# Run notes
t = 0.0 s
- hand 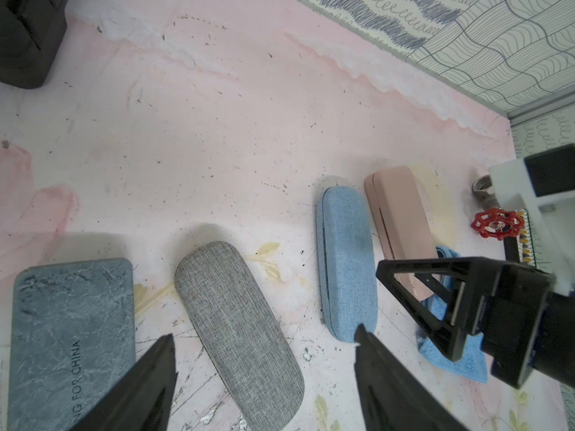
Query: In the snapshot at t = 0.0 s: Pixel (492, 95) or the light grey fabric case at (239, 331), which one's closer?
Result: The light grey fabric case at (239, 331)
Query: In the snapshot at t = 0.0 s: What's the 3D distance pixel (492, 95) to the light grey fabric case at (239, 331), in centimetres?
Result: 74.0 centimetres
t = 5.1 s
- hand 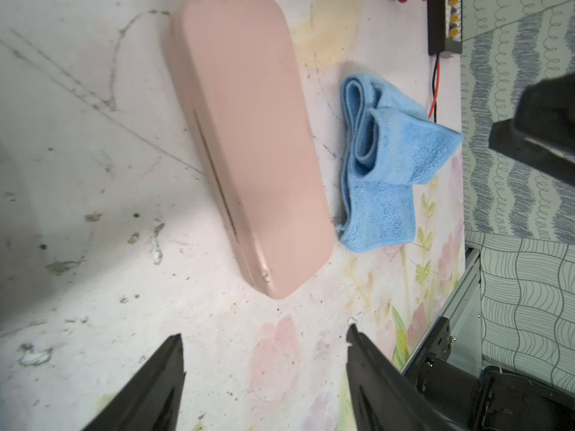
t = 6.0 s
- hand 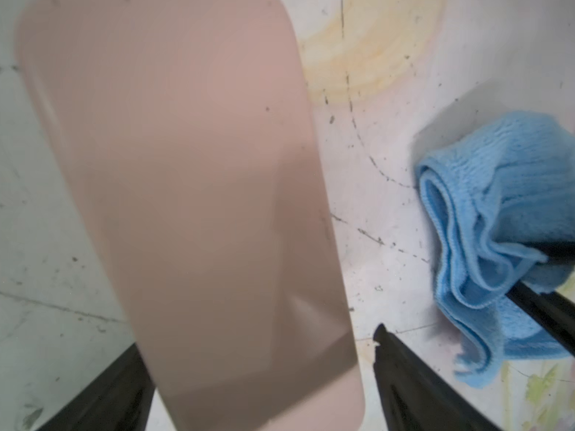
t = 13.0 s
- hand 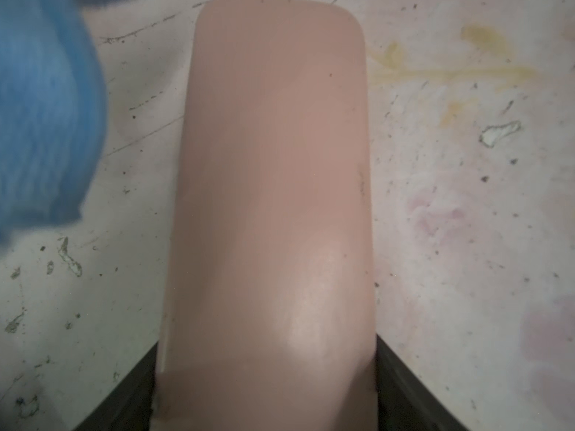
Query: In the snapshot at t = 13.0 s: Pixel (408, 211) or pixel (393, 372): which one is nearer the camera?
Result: Pixel (393, 372)
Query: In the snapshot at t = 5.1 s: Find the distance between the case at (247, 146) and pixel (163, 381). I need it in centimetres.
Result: 10.4 centimetres
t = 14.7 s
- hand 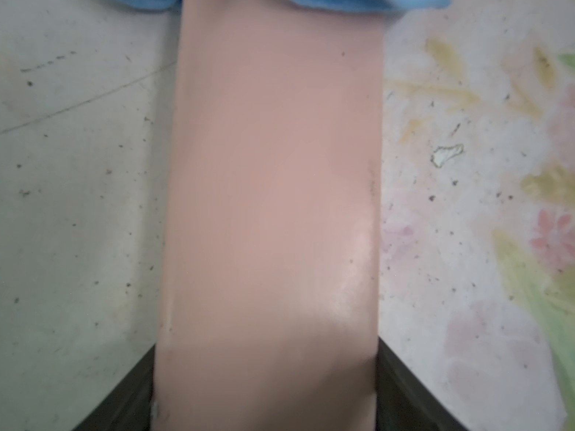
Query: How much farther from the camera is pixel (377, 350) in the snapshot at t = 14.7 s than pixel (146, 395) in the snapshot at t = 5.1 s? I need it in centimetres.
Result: 2.3 centimetres
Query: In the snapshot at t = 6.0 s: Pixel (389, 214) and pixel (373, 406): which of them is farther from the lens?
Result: Pixel (373, 406)
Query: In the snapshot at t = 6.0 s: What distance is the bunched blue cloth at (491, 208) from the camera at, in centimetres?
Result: 13.9 centimetres
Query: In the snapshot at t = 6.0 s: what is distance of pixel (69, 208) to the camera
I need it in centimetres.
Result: 7.3 centimetres
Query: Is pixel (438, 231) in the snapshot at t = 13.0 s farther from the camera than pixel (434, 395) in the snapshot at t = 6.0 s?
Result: Yes
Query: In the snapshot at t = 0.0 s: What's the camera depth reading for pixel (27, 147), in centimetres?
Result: 17.9 centimetres
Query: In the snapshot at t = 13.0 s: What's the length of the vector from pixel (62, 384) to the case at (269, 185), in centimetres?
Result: 13.5 centimetres
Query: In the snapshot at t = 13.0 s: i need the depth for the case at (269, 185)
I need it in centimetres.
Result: 8.1 centimetres
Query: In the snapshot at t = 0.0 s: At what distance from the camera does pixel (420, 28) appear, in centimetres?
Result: 43.2 centimetres
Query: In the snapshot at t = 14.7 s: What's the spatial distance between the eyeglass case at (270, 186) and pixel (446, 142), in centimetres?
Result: 9.5 centimetres
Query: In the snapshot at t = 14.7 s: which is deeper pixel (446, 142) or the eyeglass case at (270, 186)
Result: Pixel (446, 142)
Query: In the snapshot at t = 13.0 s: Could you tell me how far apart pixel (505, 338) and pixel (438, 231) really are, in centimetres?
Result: 4.5 centimetres
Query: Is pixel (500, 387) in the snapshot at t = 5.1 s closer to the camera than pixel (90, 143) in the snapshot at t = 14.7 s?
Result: No
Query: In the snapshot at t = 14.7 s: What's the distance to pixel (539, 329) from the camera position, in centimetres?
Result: 13.2 centimetres
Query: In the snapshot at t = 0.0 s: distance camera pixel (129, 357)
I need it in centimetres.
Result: 16.7 centimetres
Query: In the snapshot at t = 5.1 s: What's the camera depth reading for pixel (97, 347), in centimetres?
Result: 11.8 centimetres
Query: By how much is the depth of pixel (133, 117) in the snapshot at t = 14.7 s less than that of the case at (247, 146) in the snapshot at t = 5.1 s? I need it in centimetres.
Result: 3.8 centimetres
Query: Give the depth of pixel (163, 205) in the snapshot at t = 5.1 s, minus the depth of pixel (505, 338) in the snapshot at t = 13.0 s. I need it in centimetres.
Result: 2.7 centimetres
